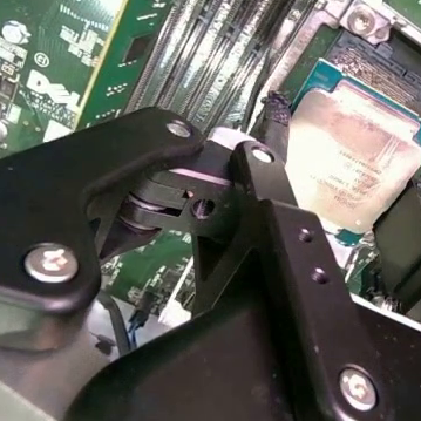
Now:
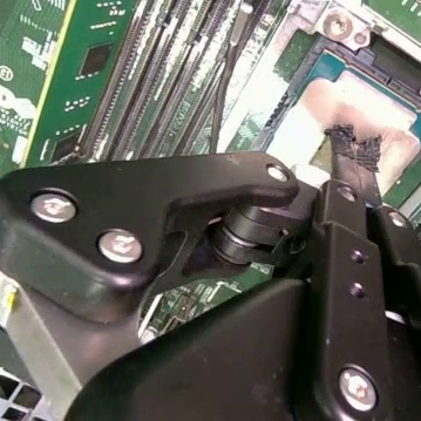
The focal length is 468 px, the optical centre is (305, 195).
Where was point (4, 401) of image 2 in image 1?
hidden
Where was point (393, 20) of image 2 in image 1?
[410, 17]
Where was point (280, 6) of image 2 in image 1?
[308, 2]
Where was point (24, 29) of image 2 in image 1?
[62, 19]
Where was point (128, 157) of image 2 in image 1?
hidden
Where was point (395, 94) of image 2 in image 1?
[410, 86]
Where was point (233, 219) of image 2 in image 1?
moved
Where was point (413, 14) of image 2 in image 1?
out of view
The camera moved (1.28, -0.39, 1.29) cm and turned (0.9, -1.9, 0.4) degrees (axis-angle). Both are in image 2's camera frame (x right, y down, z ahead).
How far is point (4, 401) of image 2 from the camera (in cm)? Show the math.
Match in image 1: hidden, so can't triangulate
Depth ~ 23.3 cm
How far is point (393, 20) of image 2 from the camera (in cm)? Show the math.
Match in image 1: (410, 17)
Lens distortion: small
Without the rotation = (410, 17) rotated by (-0.9, 1.9, -0.4) degrees = (425, 23)
Disparity in x = 425 - 393 = 32 px
Pixels from centre = 425 - 305 = 120 px
Depth = (focal length * move right - pixels from centre * move ahead) / disparity = (468 * 1.28 - 120 * 1.29) / 32 = (599.04 - 154.8) / 32 = 444.24 / 32 = 13.9 cm
